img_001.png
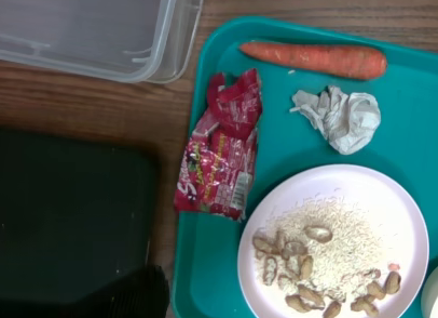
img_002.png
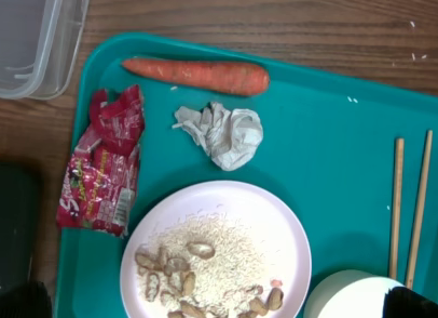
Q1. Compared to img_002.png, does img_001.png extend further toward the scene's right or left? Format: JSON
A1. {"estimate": "left"}

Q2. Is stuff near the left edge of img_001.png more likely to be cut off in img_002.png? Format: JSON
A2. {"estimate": "yes"}

